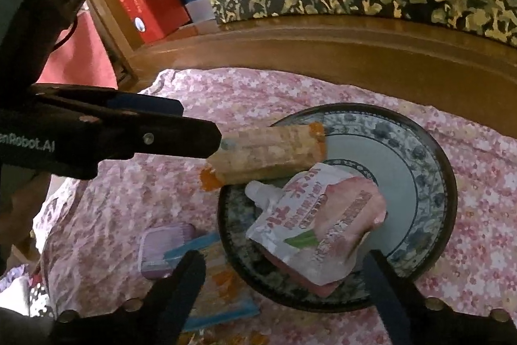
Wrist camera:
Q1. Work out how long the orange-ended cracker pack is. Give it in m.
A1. around 0.099 m

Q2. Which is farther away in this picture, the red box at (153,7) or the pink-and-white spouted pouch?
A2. I think the red box.

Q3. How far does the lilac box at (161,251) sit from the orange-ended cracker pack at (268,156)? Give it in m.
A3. Roughly 0.114 m.

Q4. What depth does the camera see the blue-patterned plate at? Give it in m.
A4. Its depth is about 0.174 m.

